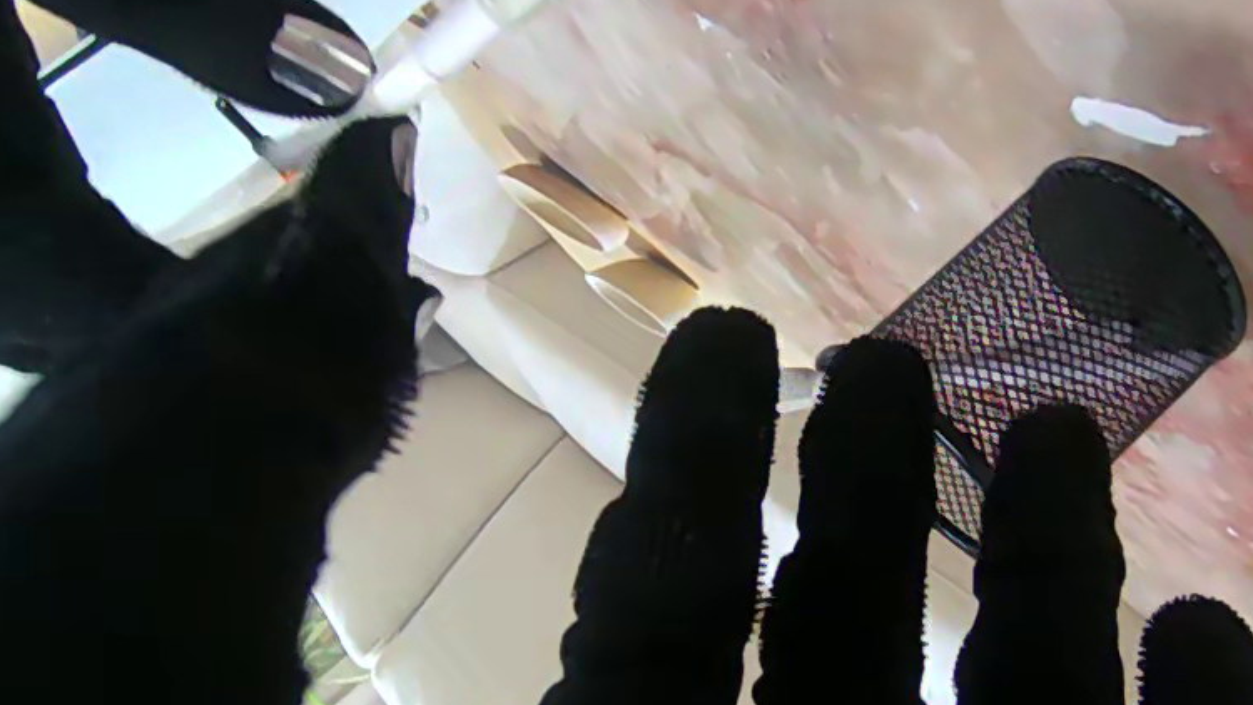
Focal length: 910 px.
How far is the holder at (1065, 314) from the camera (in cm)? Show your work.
True size: about 7.8 cm
Opposite edges: (958, 252), (1132, 442)
Apparent size = sqrt((1132 - 958)^2 + (442 - 252)^2) = 258 px
Depth = focal length * true size / apparent size = 910 * 7.8 / 258 = 27.5 cm
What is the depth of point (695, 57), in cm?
42.6
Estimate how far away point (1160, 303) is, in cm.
27.1
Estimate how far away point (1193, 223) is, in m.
0.253
